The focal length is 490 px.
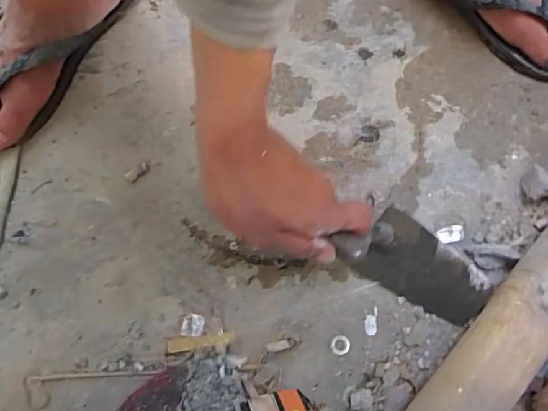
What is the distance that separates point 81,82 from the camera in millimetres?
540

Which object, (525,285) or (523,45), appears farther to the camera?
(523,45)

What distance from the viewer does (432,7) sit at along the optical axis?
21.05 inches

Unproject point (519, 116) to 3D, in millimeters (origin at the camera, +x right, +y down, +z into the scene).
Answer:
(244, -89, 471)

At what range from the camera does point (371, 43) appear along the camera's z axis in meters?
0.526

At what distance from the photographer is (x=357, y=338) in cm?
40.8

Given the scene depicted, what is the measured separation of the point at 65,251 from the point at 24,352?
0.307ft

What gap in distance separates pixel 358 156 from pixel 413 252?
4.86 inches

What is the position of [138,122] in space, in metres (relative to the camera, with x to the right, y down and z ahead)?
(-0.140, -0.086, 0.516)

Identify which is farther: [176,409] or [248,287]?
[248,287]

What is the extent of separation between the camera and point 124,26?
1.842 ft

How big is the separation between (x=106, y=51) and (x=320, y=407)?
43.1 cm

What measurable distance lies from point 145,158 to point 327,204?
238 mm

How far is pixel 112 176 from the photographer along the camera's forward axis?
496 millimetres

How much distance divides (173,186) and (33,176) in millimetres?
143

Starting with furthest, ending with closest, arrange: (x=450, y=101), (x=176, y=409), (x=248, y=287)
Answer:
(x=450, y=101), (x=248, y=287), (x=176, y=409)

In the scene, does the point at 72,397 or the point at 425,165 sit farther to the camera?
the point at 425,165

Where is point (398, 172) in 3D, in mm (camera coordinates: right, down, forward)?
(121, -32, 466)

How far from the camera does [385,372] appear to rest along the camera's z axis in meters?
0.389

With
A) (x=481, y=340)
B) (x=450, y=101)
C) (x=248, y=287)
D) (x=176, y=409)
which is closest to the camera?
(x=481, y=340)

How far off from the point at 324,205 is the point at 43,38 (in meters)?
0.343

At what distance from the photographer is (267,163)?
0.306 metres

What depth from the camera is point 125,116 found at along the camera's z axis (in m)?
0.520
